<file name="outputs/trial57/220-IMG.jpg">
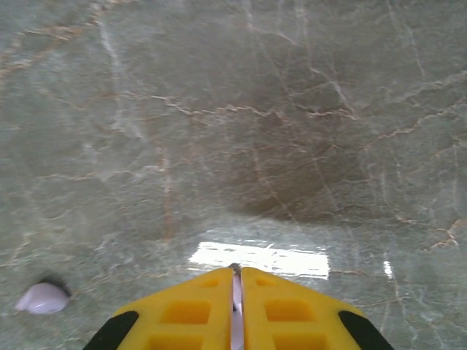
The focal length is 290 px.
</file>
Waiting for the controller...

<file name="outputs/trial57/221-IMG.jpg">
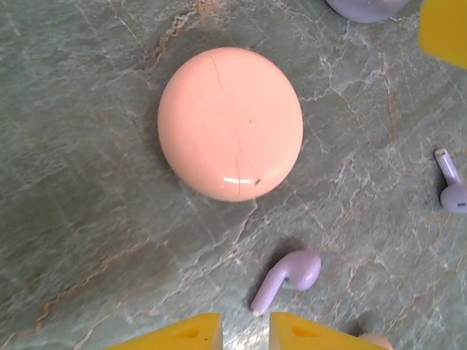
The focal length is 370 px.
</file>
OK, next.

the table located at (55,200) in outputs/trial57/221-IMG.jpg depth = 11.1 centimetres
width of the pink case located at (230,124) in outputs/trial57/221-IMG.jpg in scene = 4.7 centimetres
